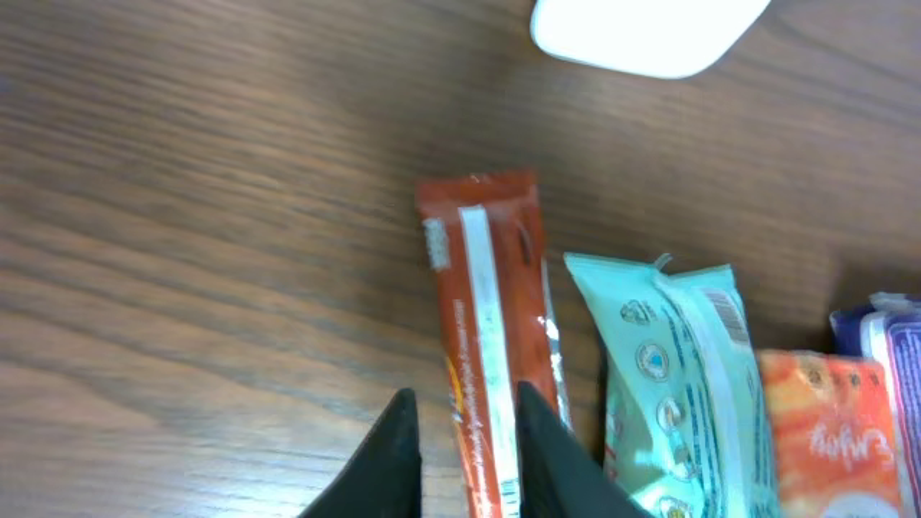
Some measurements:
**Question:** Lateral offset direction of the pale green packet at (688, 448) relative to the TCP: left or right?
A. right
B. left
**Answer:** A

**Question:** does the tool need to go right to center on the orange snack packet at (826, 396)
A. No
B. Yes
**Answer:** B

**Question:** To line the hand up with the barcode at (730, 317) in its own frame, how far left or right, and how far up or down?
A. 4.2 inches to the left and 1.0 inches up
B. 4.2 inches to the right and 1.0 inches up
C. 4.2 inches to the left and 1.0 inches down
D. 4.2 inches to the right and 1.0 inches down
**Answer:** D

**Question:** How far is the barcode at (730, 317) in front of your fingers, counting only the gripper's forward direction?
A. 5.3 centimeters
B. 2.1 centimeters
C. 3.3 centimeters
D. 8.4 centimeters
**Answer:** D

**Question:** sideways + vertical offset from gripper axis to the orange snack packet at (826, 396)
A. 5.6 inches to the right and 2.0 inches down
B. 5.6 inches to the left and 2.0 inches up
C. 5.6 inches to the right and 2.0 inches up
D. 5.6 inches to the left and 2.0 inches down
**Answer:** A

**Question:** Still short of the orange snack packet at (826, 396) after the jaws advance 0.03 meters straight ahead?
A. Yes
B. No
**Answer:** A

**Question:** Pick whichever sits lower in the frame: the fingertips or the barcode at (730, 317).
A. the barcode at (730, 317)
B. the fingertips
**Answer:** B

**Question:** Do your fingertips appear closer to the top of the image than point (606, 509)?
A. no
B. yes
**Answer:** B

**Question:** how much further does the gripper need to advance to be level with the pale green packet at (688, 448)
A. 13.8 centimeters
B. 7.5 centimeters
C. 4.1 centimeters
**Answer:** C

